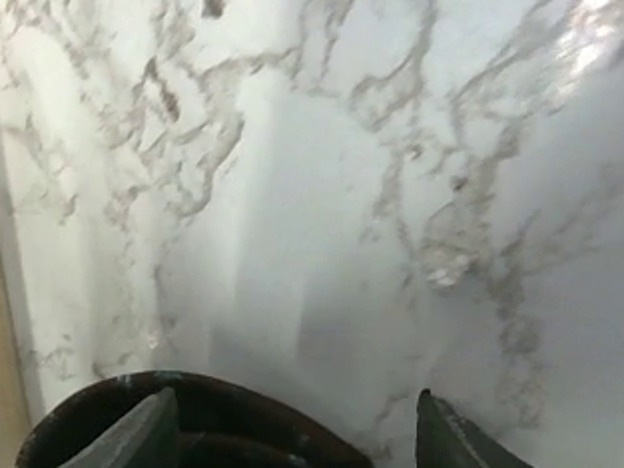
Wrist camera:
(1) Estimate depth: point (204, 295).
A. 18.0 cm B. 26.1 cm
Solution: A
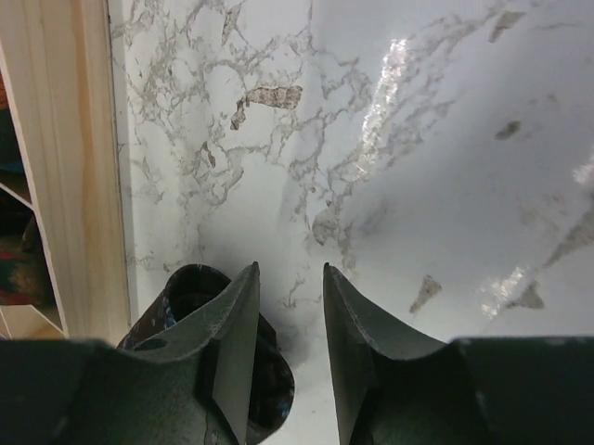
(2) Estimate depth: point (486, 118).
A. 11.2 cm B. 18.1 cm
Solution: A
